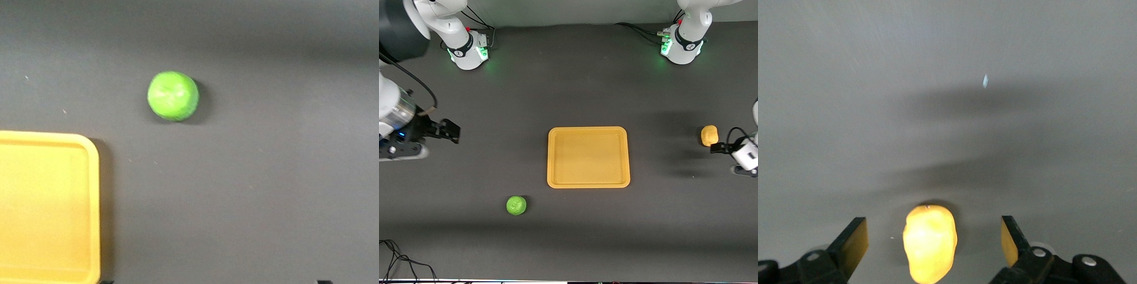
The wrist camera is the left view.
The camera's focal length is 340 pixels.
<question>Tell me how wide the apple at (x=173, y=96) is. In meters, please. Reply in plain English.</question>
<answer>Maybe 0.078 meters.</answer>
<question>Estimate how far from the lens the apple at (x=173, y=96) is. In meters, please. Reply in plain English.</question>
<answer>It's roughly 0.481 meters from the lens.</answer>
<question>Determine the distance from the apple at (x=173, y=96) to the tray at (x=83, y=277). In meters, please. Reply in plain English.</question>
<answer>Roughly 0.348 meters in a straight line.</answer>
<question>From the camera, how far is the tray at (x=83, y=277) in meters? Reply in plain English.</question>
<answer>About 0.569 meters from the camera.</answer>
